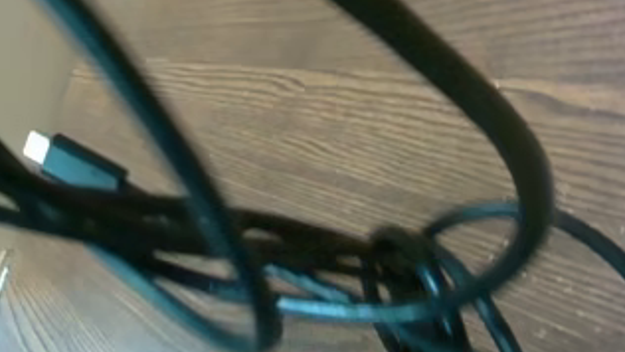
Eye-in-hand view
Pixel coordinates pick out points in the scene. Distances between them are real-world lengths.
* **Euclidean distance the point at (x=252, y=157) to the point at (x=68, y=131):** 41.7 centimeters
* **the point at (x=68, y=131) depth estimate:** 82.2 centimeters
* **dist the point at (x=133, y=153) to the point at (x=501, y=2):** 41.0 centimeters
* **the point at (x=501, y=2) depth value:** 38.8 centimeters
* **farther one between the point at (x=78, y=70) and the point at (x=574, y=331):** The point at (x=78, y=70)
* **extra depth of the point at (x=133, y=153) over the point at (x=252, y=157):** 15.0 centimeters
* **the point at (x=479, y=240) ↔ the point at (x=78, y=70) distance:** 67.4 centimeters
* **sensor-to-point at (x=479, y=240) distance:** 35.2 centimeters
